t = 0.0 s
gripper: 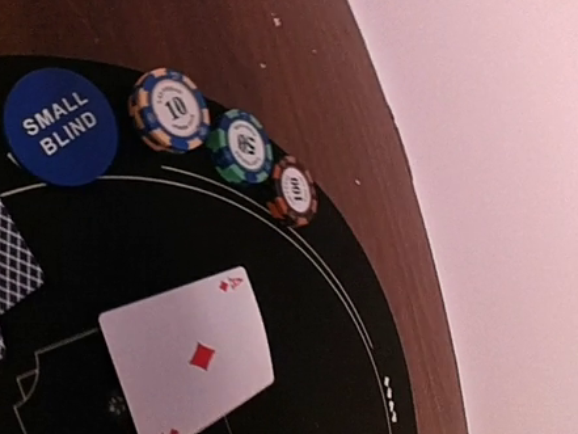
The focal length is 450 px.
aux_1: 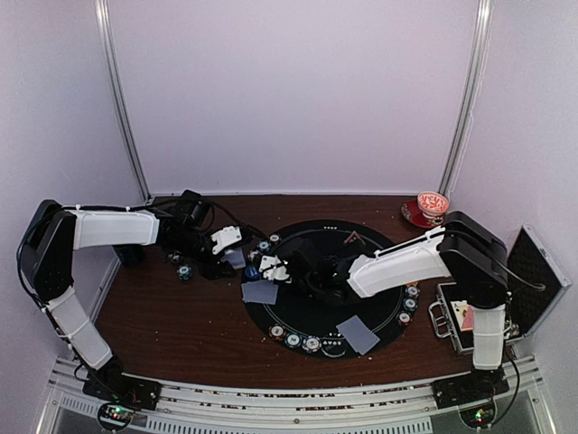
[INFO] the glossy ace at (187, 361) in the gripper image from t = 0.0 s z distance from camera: 7 inches.
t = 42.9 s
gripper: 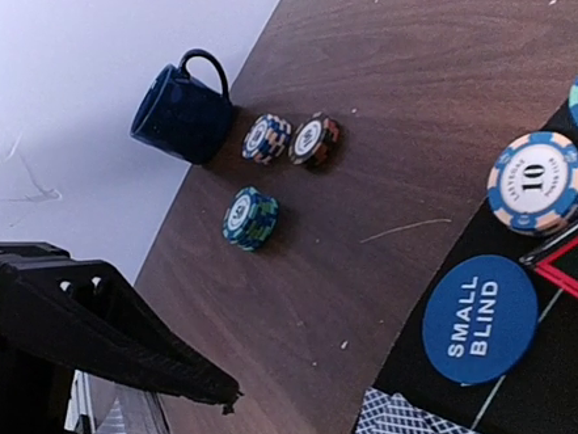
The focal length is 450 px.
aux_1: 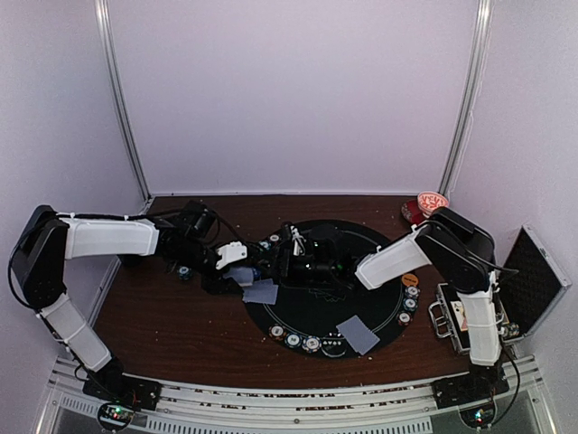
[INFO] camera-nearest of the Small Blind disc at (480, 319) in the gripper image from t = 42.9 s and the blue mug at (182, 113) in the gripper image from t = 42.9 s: The Small Blind disc.
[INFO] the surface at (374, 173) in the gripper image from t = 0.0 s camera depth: 15 inches.
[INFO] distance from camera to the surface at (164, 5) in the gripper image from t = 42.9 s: 20 inches.
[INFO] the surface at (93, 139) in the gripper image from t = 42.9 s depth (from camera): 20 inches.
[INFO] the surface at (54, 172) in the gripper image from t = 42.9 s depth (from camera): 20 inches.
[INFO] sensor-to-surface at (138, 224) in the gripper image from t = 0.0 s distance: 7 inches.
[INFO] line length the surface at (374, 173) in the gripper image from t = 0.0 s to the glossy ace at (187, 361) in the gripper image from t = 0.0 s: 10 inches.
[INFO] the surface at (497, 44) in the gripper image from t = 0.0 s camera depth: 16 inches.
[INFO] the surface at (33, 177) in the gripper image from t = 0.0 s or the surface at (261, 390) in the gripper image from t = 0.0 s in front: The surface at (33, 177) in the gripper image from t = 0.0 s.
